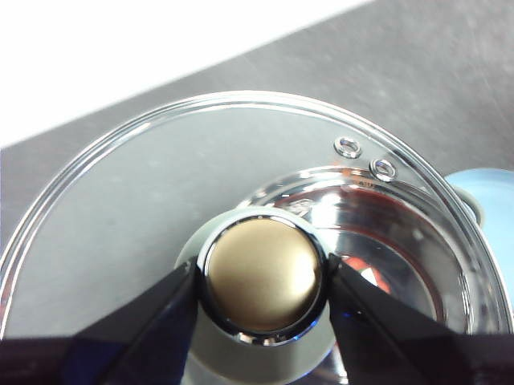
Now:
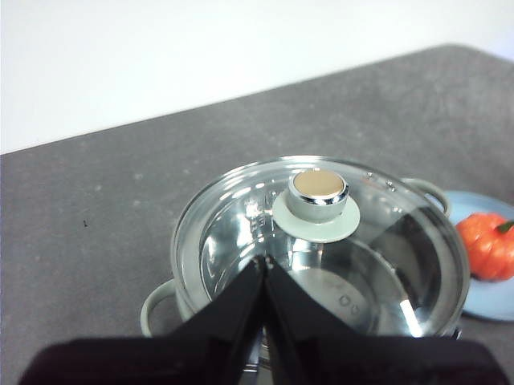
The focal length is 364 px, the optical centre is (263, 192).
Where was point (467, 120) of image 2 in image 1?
[503, 66]
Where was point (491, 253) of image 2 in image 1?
out of view
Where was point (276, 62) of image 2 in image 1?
[286, 5]
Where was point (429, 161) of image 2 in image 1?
[459, 124]
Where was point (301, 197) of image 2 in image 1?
moved
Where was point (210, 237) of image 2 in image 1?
hidden
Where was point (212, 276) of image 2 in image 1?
hidden
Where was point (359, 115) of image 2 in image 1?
[381, 66]
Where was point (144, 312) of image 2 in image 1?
hidden
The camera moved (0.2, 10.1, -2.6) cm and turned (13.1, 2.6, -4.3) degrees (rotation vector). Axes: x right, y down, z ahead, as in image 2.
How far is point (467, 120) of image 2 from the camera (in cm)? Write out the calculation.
Match in image 1: (503, 66)
Lens distortion: small
With the camera's turn undone = (503, 66) rotated by (-13.1, -2.6, 4.3) degrees = (475, 172)
Shift in y = 172 − 120 = 52 px
Pixels from centre = 172 − 192 = -20 px
Depth = (focal length × move down − pixels from centre × move ahead) ÷ shift = (364 × 10.1 − (-20) × (-2.6)) ÷ 52 = (3676.4 − 52) ÷ 52 = 3624.4 ÷ 52 = 69.7 cm
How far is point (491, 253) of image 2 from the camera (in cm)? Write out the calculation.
Match in image 1: out of view, so can't triangulate
Depth by eye ≈ 39.2 cm
